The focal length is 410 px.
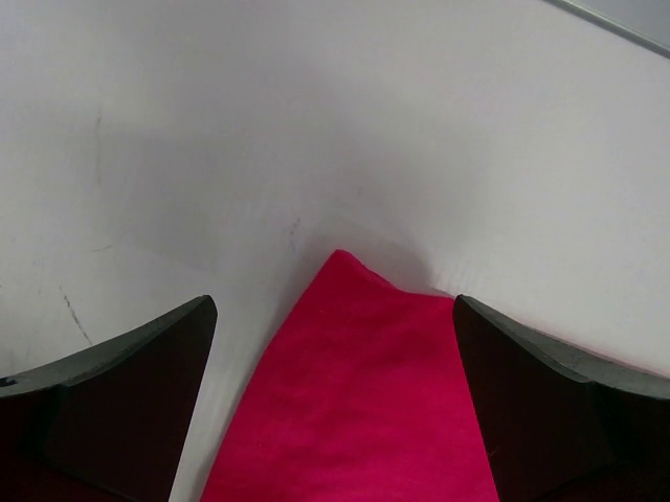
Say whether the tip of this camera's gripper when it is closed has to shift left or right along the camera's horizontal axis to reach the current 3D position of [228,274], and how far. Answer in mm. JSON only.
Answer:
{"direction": "left", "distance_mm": 42}

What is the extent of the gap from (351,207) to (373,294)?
0.119 ft

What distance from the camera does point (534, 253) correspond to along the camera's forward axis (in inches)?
6.99

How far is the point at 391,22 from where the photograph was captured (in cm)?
15.7

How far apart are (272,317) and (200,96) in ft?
0.299

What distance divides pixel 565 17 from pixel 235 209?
6.02 inches

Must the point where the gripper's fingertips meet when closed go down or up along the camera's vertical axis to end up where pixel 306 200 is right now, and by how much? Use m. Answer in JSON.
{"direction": "up", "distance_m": 0.040}

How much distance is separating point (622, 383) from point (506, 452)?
4.4 cm

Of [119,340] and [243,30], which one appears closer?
[119,340]

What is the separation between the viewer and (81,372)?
0.262ft

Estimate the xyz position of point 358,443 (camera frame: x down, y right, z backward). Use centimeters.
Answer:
(8.1, 0.9, -17.8)

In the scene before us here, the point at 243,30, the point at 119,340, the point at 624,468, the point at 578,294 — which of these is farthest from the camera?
the point at 578,294

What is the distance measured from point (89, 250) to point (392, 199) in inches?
4.82

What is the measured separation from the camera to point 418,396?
0.580 ft

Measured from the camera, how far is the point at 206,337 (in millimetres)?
141

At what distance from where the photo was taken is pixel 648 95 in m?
0.172

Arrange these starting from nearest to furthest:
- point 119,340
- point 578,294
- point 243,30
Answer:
point 119,340, point 243,30, point 578,294

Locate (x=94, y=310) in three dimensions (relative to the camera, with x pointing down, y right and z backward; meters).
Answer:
(0.021, -0.099, -0.166)

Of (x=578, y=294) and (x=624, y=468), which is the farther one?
(x=578, y=294)

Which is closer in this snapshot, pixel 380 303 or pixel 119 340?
pixel 119 340

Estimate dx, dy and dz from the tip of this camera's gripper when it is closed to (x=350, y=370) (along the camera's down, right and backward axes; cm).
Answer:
(3.0, 0.7, -2.3)

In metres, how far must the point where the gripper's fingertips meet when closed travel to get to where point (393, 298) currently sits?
0.030

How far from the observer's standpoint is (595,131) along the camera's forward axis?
17.1 cm

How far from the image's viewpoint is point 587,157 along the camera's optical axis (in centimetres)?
17.3

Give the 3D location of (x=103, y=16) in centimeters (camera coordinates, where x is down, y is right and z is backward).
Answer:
(-8.9, -8.6, -14.9)

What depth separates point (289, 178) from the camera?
163 mm
